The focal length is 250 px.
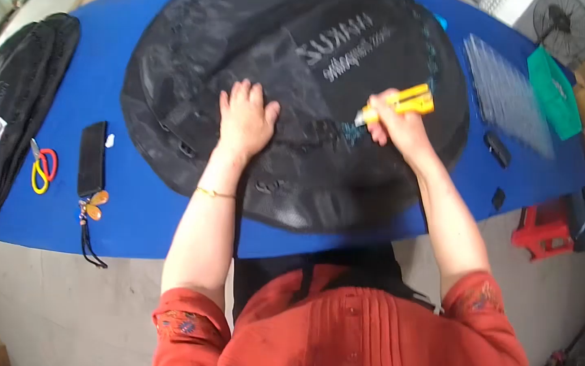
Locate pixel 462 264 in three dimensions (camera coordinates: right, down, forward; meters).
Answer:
(0.265, 0.129, 0.306)

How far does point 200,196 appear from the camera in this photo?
34.8 centimetres

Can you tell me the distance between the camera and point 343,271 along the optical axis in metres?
0.425

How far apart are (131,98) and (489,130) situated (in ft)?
2.882

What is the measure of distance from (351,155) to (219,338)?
355 millimetres

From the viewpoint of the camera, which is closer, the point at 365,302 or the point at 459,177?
the point at 365,302

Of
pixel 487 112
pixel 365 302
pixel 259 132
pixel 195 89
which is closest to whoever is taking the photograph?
pixel 365 302

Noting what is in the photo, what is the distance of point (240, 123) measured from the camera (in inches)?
15.26

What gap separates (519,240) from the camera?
3.745 feet

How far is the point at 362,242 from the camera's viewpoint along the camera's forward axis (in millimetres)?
439

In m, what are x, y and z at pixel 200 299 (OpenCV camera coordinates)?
(-0.128, 0.163, 0.302)

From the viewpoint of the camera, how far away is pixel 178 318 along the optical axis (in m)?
0.245

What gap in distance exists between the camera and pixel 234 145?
0.366 metres

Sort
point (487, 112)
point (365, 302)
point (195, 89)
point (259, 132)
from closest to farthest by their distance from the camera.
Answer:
point (365, 302)
point (259, 132)
point (195, 89)
point (487, 112)

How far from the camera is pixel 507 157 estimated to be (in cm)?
48.6

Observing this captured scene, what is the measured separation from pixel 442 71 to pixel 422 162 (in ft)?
1.252

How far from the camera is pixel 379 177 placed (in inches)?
17.02

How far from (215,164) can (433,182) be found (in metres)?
0.339

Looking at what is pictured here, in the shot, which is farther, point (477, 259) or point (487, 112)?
point (487, 112)

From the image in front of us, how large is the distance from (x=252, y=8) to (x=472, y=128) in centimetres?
65.7

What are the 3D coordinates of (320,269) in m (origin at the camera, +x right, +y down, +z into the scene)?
(0.050, 0.160, 0.437)

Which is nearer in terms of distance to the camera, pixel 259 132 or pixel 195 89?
pixel 259 132

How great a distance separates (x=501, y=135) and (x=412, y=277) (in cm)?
75.7
